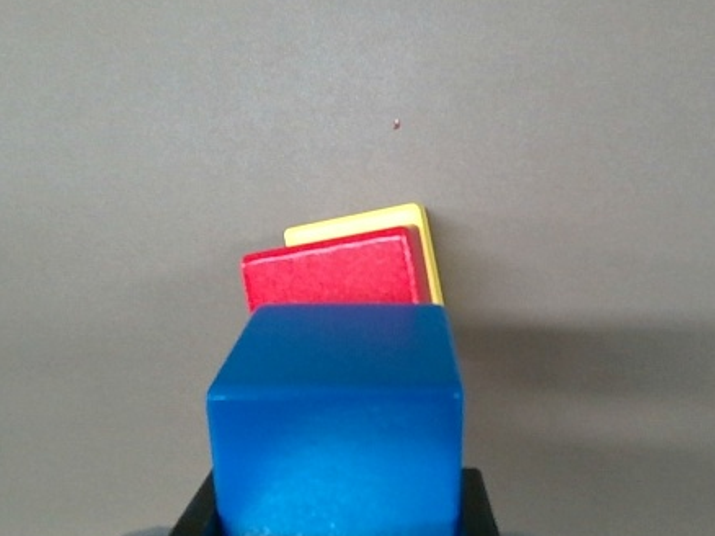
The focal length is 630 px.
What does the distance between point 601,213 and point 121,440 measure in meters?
0.237

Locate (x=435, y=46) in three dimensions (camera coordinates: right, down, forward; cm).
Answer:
(3.2, -9.1, 25.9)

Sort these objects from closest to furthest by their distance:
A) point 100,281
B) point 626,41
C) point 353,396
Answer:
point 353,396, point 626,41, point 100,281

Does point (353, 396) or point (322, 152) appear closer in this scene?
point (353, 396)

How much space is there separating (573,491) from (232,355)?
189 millimetres

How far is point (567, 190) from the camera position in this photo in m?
0.256

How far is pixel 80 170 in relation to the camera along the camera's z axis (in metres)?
0.288

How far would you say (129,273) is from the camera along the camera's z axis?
289mm

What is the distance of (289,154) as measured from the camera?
0.895 feet

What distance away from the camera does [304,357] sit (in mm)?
139

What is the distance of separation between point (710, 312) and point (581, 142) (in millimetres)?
88

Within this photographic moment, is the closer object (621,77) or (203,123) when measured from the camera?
(621,77)

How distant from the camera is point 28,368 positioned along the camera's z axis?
302mm

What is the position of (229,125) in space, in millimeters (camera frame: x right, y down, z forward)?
(-55, -62, 276)

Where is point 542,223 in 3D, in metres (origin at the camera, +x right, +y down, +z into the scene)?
(0.077, -0.019, 0.259)

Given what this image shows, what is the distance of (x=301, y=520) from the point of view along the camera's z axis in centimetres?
13.0

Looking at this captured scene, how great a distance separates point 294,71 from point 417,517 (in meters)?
0.199

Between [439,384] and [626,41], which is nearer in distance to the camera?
[439,384]

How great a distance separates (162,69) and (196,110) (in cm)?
2.3

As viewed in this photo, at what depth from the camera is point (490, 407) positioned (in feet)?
0.883

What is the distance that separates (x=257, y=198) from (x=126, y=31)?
92 millimetres

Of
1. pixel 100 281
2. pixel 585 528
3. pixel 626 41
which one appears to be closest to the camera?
pixel 626 41

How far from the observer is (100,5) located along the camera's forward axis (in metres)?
0.280
